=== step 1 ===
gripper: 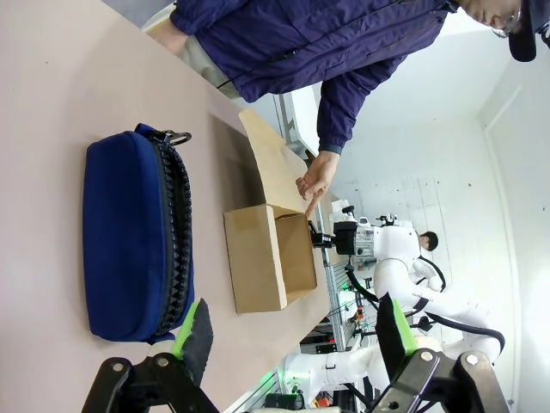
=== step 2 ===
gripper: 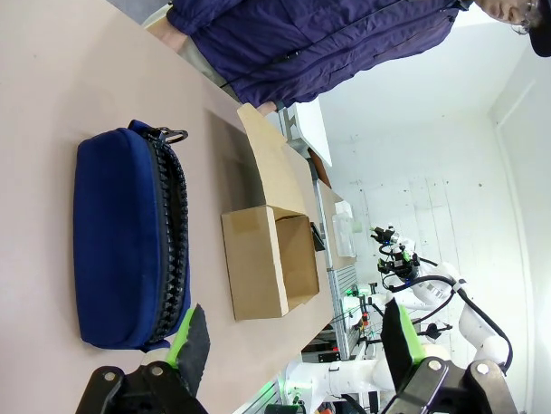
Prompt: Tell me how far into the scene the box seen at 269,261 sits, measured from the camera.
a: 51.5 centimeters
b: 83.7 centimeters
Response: a

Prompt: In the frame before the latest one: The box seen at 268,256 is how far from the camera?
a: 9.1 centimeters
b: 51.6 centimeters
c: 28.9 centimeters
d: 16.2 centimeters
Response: b

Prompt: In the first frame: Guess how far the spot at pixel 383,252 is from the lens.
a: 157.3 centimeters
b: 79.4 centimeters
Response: b

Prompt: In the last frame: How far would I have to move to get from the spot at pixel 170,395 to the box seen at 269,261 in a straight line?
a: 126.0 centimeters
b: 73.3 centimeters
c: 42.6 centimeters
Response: c

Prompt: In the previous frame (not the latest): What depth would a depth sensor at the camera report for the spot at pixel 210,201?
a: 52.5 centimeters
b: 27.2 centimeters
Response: a

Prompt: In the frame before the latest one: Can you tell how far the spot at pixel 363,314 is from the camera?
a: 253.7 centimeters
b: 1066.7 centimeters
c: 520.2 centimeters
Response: a

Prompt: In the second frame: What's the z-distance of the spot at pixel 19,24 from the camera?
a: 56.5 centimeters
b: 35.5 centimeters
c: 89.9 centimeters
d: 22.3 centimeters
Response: d

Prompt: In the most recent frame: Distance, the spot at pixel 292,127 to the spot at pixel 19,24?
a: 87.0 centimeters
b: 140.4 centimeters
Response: b

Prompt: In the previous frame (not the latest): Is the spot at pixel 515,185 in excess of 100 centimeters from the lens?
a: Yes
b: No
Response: a

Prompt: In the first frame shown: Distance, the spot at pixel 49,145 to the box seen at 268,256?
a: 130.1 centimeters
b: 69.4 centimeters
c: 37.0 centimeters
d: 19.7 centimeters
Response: c

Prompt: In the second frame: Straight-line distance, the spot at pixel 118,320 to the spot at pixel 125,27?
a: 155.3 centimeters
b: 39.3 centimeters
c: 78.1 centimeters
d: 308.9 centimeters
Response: b

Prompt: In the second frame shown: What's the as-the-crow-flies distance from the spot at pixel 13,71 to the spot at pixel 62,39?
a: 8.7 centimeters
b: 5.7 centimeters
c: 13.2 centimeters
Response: a

